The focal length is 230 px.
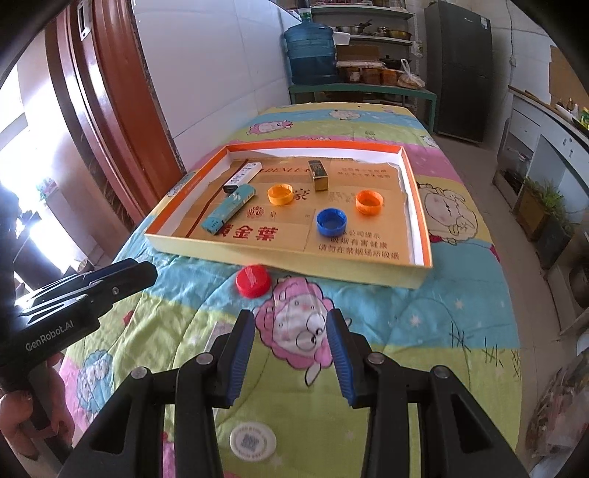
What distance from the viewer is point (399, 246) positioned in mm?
206

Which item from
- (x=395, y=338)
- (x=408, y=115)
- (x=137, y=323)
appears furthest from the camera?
(x=408, y=115)

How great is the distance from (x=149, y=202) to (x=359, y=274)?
397mm

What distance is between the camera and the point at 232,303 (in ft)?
0.63

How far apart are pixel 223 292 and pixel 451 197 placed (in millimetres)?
309

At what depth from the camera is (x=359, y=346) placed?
89 millimetres

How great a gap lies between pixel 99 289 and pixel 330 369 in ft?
0.54

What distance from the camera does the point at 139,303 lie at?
0.670ft

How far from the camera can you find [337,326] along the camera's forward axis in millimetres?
102

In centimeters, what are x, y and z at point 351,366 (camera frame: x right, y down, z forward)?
(2.2, 4.1, 7.6)

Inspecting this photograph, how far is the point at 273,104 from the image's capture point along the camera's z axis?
80.7 centimetres

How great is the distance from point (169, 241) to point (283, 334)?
157mm

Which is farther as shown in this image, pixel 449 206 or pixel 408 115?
pixel 408 115

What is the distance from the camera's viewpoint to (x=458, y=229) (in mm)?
210

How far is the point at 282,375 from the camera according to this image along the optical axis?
148 mm

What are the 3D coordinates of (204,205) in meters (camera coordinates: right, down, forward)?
(-0.123, -0.071, 0.292)

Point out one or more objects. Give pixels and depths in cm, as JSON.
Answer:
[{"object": "quilted tabletop", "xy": [423, 316], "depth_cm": 15.9}, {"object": "red cap", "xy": [253, 280], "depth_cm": 19.2}, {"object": "tray", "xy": [287, 263], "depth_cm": 19.2}, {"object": "white round tag", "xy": [252, 440], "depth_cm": 10.9}]

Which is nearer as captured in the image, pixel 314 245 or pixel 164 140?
pixel 314 245
